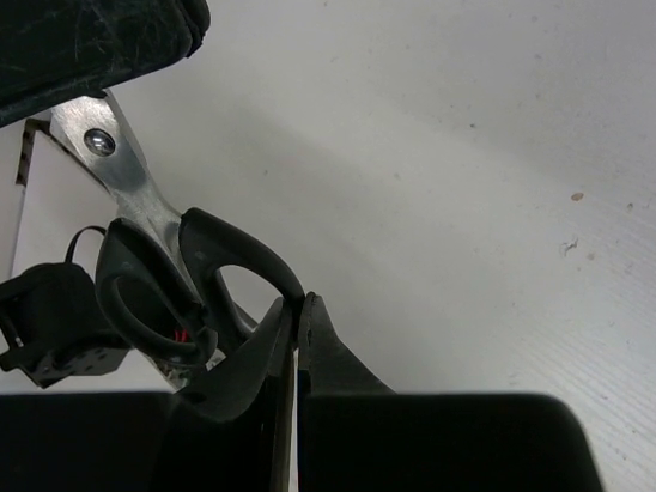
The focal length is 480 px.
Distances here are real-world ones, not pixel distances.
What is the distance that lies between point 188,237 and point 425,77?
8.52 inches

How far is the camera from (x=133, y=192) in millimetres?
117

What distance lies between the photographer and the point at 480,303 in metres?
0.288

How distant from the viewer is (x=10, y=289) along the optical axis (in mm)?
331

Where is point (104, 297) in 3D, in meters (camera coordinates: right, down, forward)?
(-0.069, 0.016, 0.144)

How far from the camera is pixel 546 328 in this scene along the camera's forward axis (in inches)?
10.54

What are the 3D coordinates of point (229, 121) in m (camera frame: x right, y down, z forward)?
(-0.081, -0.102, 0.387)

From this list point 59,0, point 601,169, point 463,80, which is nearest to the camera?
point 59,0

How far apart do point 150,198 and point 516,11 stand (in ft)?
0.764

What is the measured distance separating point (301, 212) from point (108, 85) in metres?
0.268

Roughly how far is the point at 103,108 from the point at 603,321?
0.839ft

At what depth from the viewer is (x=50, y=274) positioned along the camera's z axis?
1.137ft

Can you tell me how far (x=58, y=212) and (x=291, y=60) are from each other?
377 millimetres

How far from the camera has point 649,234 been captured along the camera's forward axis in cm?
23.6

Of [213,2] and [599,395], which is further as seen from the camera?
[213,2]

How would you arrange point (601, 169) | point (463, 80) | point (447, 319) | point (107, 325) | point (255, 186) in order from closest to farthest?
point (601, 169) → point (463, 80) → point (447, 319) → point (107, 325) → point (255, 186)

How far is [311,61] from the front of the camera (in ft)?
1.098

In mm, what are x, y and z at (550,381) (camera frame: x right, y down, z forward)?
(126, 77, 270)

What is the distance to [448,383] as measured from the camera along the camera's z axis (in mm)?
305

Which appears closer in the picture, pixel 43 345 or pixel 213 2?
pixel 43 345

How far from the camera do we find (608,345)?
252mm

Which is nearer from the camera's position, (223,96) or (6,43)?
(6,43)

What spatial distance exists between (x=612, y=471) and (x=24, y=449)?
306 millimetres
